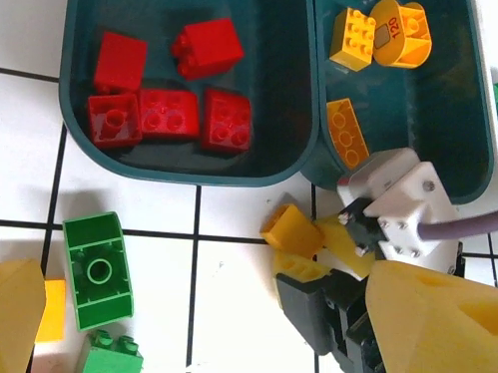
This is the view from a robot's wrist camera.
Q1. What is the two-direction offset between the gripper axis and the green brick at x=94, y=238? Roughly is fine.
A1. 2 inches left / 3 inches down

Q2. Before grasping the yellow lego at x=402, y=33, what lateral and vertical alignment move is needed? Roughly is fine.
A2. 7 inches right / 0 inches up

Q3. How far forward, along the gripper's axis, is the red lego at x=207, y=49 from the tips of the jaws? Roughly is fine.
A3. approximately 8 inches

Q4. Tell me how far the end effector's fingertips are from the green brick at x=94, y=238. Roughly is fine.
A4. approximately 6 inches

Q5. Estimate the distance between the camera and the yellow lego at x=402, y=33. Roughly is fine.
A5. approximately 14 inches

